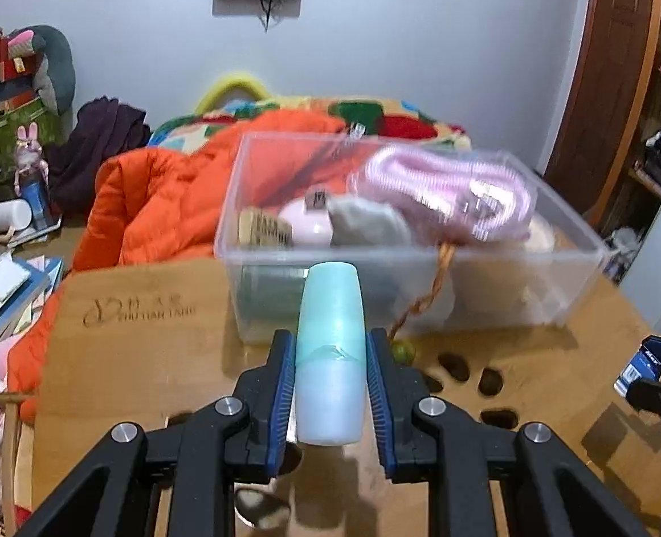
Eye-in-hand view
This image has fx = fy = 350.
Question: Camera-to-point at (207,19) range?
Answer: 1.26 meters.

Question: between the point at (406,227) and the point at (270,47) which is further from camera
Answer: The point at (270,47).

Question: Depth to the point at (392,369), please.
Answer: 0.09 meters.

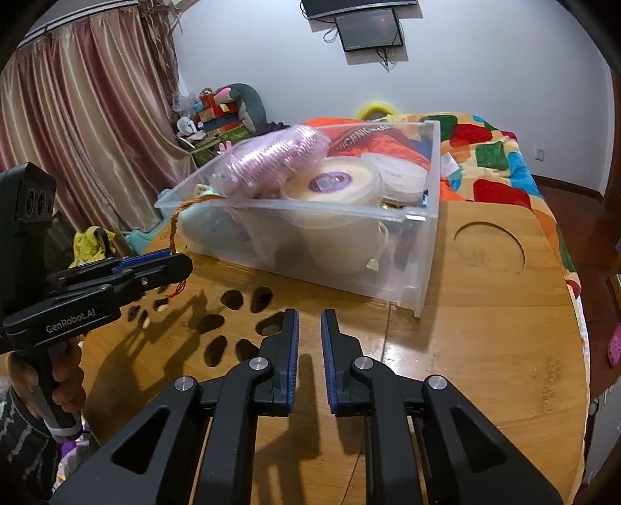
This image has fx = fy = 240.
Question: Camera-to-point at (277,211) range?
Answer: 0.13 meters.

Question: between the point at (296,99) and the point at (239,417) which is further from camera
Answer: The point at (296,99).

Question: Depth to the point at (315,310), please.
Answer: 0.16 meters.

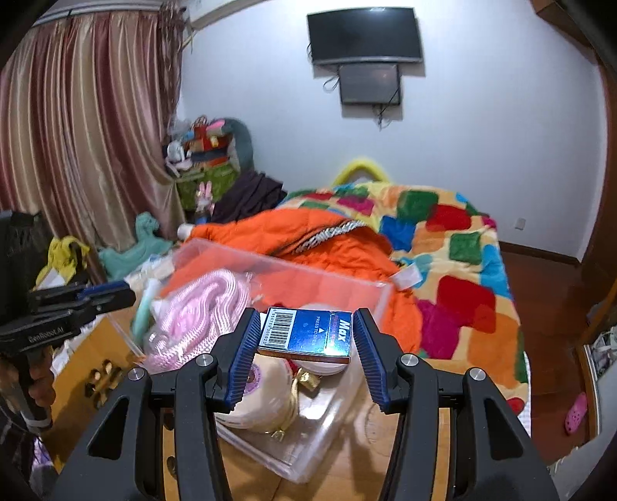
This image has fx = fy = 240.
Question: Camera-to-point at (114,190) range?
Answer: 1.34 meters.

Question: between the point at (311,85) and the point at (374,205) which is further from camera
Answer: The point at (311,85).

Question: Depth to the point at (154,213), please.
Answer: 1.67 meters.

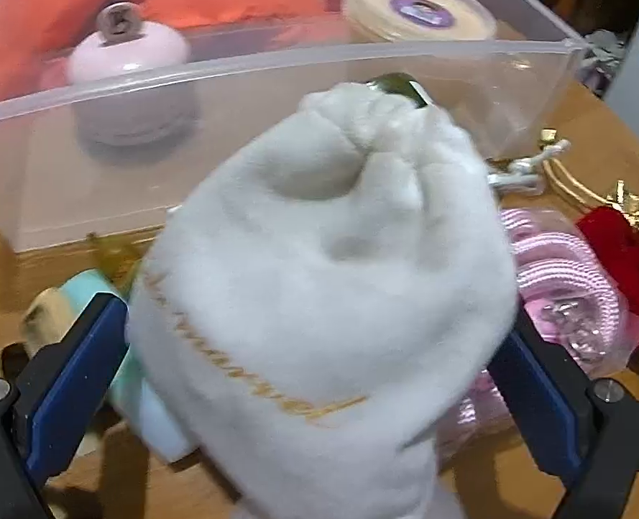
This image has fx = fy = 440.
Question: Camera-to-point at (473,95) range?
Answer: 0.16 meters.

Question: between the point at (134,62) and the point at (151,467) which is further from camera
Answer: The point at (134,62).

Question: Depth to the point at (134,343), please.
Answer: 0.11 meters.

